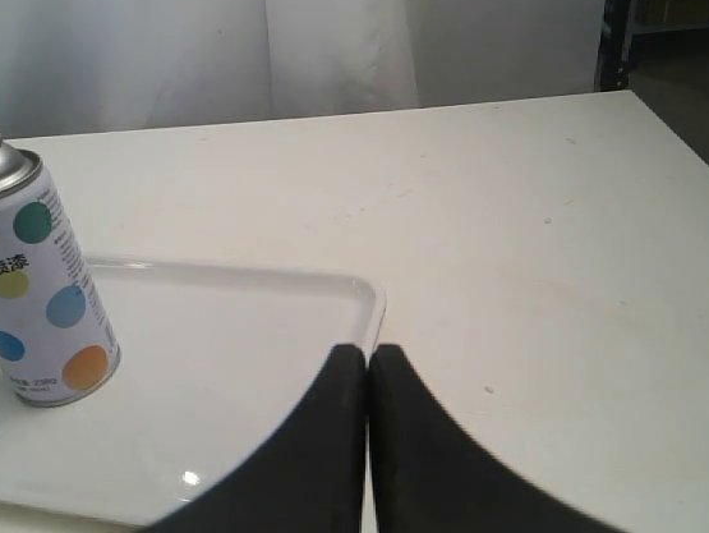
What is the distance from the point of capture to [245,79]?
787 mm

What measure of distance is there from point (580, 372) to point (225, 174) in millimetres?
371

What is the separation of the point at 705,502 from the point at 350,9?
0.626 metres

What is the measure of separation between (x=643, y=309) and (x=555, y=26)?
21.13 inches

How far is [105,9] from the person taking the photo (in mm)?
739

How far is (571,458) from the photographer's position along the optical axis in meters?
0.316

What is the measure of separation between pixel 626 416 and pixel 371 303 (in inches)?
6.42

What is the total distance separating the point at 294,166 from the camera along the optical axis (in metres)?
0.600

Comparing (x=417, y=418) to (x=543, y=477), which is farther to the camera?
(x=543, y=477)

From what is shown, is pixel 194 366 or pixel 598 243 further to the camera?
pixel 598 243

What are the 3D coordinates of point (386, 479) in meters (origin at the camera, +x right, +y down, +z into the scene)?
(0.004, 0.025, 0.074)

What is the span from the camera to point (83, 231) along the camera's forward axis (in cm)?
52.1

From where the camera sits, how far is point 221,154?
63.1cm

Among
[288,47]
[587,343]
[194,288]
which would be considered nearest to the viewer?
[587,343]

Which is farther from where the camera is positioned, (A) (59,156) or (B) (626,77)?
(B) (626,77)

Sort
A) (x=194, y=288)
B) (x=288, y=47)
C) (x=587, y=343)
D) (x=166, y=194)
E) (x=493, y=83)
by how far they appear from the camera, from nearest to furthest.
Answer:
(x=587, y=343), (x=194, y=288), (x=166, y=194), (x=288, y=47), (x=493, y=83)

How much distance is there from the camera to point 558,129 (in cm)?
63.5

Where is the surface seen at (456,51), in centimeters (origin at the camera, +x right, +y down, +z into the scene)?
(13.4, -28.1, 82.1)

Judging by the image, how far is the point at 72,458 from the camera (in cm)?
33.3

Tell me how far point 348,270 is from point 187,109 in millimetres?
447

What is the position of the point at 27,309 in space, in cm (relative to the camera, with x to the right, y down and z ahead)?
(-16.6, 2.2, 32.4)

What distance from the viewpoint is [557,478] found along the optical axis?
307mm

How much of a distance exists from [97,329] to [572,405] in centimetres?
26.7
